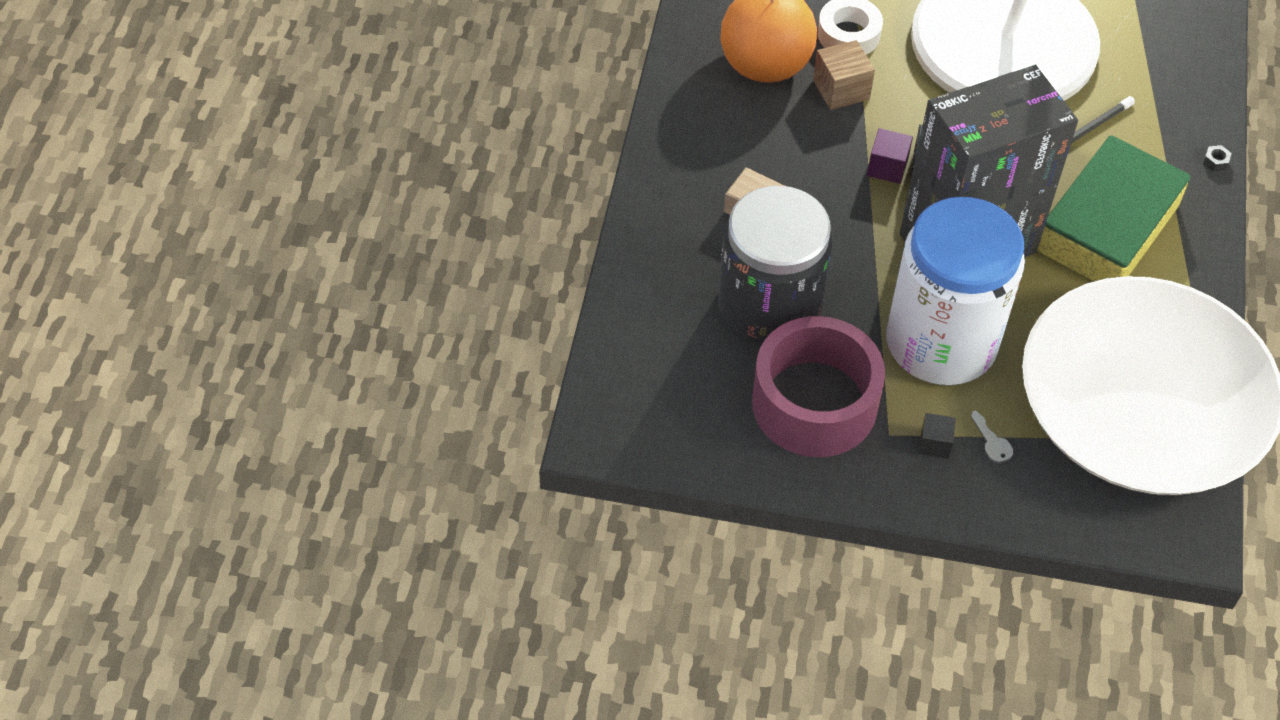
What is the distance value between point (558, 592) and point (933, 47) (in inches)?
35.05

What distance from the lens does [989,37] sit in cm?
162.3

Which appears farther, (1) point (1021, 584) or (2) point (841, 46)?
(1) point (1021, 584)

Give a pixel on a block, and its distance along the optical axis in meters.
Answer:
[937,435], 1.387 meters

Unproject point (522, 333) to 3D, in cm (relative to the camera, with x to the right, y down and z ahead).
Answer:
(-15.3, -3.5, 243.2)

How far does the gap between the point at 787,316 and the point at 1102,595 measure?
973mm

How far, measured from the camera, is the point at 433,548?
2.252 metres

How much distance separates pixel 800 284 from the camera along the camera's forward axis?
1.393 metres

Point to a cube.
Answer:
(843, 74)

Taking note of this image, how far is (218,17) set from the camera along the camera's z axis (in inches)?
107.89

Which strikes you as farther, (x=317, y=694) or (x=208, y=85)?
(x=208, y=85)

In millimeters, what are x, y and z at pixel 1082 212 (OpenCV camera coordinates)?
(353, -118, 1488)

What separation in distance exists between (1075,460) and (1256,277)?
1270 millimetres

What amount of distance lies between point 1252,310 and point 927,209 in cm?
125.9

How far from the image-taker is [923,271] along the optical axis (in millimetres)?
1348

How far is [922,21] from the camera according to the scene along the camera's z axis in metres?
1.632

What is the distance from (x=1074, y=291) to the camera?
143.8cm

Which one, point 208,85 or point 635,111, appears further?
point 208,85

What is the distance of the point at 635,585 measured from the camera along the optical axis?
87.75 inches
